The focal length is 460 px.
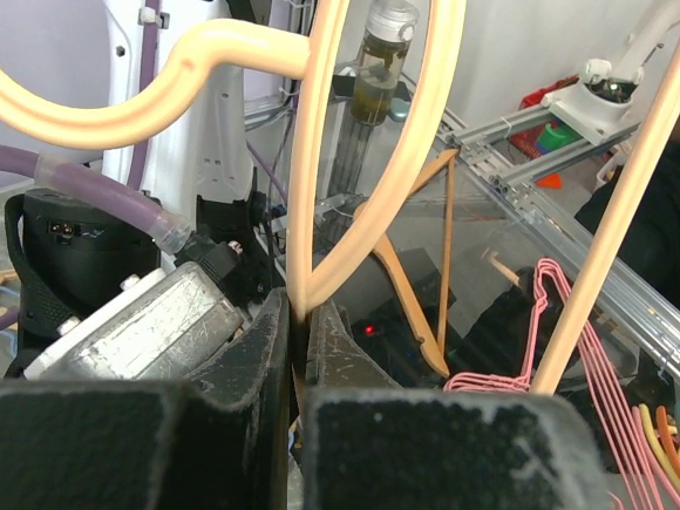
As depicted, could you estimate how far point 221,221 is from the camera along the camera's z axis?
0.530 metres

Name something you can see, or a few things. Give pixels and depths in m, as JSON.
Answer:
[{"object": "curved hook", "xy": [233, 53], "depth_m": 0.105}]

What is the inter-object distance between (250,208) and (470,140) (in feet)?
1.674

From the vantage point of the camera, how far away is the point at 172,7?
0.236 m

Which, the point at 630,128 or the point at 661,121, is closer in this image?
the point at 661,121

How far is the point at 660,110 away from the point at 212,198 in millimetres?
431

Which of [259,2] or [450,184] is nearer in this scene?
[259,2]

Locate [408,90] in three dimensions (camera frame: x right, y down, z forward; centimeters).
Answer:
(13.9, -33.5, 93.7)

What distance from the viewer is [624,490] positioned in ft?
1.722

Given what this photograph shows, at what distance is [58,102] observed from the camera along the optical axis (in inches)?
25.51

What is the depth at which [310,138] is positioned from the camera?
114 millimetres

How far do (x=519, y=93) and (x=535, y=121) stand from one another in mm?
1060

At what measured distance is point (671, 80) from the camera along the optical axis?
0.136m

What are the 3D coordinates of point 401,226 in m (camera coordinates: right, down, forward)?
(0.095, -0.044, 0.720)

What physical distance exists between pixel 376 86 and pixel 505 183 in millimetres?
281

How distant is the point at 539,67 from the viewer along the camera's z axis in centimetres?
181.4

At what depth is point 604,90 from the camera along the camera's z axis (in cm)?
88.1

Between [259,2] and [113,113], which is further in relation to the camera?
[259,2]
